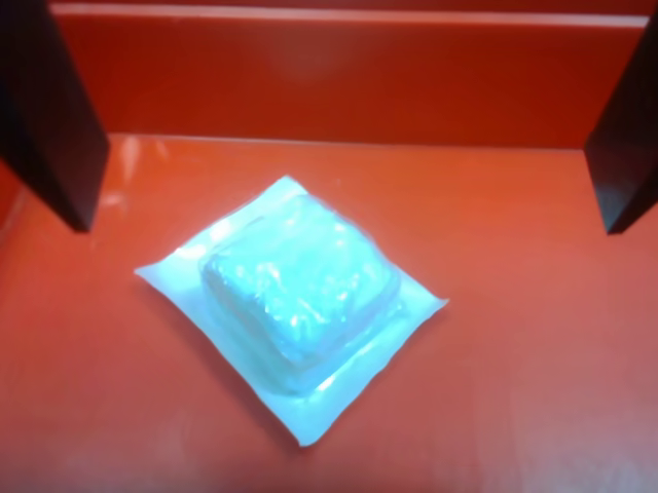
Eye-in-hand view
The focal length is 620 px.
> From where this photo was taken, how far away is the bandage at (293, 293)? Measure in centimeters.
About 18.7 centimeters
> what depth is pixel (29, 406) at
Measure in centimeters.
About 20.1 centimeters
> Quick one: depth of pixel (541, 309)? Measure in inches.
About 8.6 inches
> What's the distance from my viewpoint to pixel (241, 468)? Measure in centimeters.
About 18.9 centimeters
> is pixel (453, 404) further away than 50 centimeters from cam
No
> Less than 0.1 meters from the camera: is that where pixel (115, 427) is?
No
